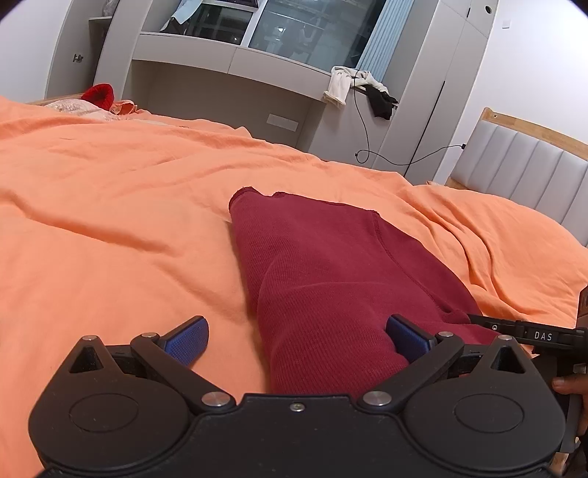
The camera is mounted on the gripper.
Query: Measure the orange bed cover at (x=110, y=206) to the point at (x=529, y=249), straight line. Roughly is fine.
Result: 0.73 meters.
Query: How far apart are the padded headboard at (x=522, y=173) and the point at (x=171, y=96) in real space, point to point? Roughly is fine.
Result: 2.44 meters.
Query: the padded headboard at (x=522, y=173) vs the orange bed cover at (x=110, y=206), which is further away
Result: The padded headboard.
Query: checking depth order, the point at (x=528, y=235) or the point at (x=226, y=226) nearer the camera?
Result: The point at (x=226, y=226).
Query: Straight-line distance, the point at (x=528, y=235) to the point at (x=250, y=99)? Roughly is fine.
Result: 2.10 meters.
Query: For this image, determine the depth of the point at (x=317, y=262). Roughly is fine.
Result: 0.18 meters.
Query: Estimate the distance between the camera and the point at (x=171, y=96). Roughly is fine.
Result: 1.77 meters.
